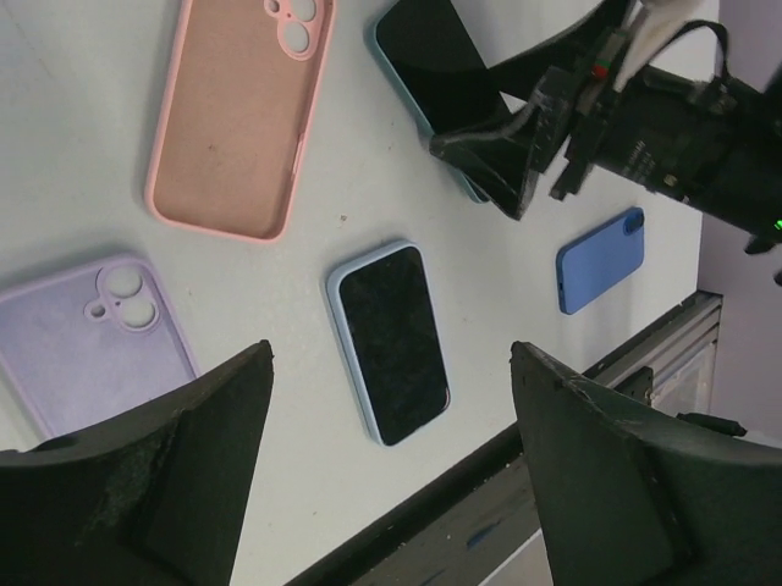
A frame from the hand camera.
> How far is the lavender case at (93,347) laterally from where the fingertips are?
left: 15.1 cm
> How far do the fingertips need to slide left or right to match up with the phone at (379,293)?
left: 0.9 cm
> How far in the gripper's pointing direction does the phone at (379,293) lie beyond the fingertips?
12.7 cm
